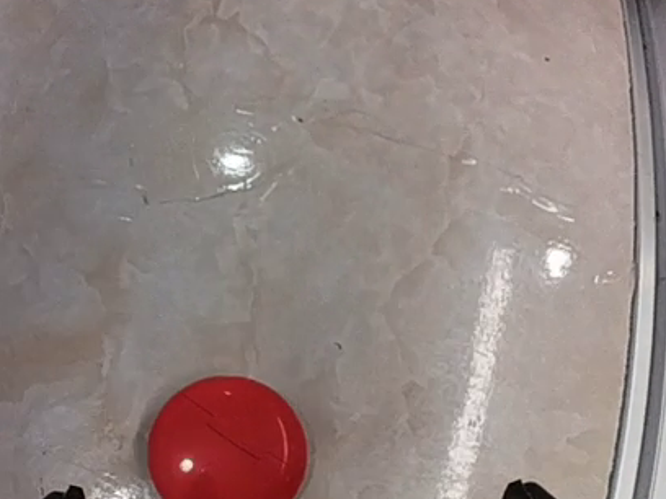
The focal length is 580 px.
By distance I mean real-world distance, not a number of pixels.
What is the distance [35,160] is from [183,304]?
0.089 meters

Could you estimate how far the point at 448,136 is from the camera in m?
0.239

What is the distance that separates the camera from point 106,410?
178mm

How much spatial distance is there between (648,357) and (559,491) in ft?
0.224

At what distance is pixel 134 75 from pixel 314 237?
0.354 feet

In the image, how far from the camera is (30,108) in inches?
8.67

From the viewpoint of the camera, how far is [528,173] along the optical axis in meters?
0.237

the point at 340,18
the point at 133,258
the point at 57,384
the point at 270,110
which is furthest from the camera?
the point at 340,18

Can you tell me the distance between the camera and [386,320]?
0.668 ft

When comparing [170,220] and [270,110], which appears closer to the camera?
[170,220]

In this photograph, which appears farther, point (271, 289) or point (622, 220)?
point (622, 220)

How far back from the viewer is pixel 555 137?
248mm

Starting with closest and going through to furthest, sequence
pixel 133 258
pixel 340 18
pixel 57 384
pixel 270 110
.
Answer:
1. pixel 57 384
2. pixel 133 258
3. pixel 270 110
4. pixel 340 18

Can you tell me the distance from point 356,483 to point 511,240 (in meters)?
0.111

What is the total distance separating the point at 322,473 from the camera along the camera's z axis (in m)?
0.180

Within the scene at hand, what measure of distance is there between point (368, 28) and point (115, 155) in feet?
0.429

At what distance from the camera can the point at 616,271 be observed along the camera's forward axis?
224 mm

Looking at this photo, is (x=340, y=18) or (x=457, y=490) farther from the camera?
(x=340, y=18)

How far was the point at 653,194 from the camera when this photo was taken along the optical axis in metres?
0.243

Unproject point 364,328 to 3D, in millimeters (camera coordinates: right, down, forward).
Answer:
(11, 28, 202)

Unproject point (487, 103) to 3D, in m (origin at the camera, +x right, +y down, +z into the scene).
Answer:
(0.070, -0.066, 0.250)

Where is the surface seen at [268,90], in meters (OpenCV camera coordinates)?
(-0.027, -0.067, 0.237)

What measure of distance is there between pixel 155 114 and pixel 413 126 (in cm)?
10.8
